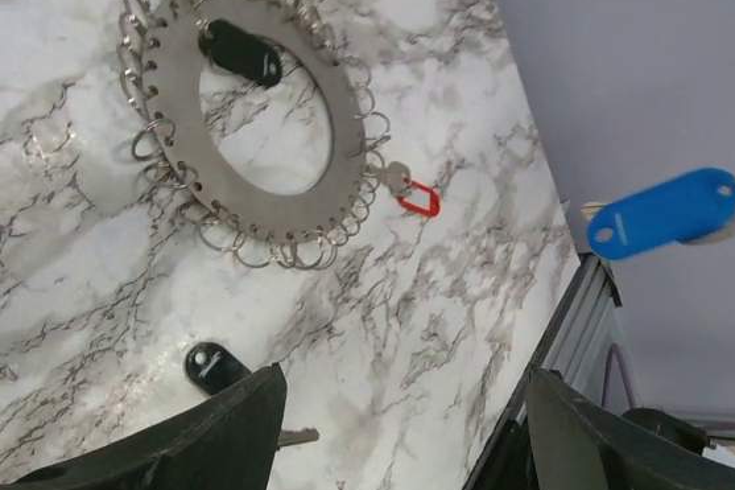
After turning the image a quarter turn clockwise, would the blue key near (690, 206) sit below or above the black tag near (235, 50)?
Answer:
below
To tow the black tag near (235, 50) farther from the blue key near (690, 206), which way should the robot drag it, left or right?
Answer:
left
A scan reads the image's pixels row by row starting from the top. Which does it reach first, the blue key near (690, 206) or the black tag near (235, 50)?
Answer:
the black tag
